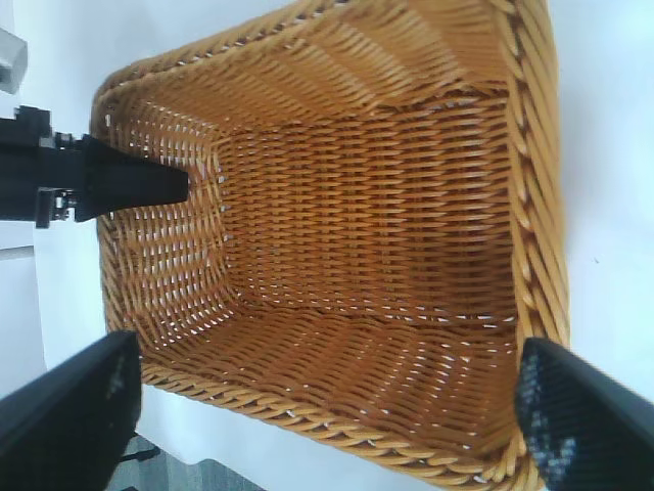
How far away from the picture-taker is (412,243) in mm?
277

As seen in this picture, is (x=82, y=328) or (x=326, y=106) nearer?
(x=326, y=106)

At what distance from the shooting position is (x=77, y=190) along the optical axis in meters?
0.279

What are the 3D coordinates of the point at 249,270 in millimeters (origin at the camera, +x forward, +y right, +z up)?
(359, -55, -25)

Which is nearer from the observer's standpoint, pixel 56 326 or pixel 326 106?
pixel 326 106

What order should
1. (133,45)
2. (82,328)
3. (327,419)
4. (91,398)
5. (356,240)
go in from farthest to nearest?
(82,328) → (133,45) → (356,240) → (327,419) → (91,398)

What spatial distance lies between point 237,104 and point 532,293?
0.206 metres

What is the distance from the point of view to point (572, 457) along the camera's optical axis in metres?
0.099

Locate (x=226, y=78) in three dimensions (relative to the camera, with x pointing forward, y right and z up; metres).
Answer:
(0.261, -0.052, 0.077)

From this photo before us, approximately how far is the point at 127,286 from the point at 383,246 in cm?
16.7

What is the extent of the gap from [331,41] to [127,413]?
0.157 meters

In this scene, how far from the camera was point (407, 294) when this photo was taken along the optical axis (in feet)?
0.926

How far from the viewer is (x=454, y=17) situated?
6.99 inches

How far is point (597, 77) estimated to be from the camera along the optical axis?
219 mm

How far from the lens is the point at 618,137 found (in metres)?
0.216

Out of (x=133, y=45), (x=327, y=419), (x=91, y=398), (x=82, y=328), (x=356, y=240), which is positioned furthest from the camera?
(x=82, y=328)

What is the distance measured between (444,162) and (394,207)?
1.45 inches

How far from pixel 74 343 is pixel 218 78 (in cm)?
43.1

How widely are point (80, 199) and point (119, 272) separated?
6.4cm

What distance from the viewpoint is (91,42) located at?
0.482 m

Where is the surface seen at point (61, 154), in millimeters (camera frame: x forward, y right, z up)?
(272, -138, 40)

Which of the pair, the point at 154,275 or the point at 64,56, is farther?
the point at 64,56

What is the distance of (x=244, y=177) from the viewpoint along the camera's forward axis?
352mm
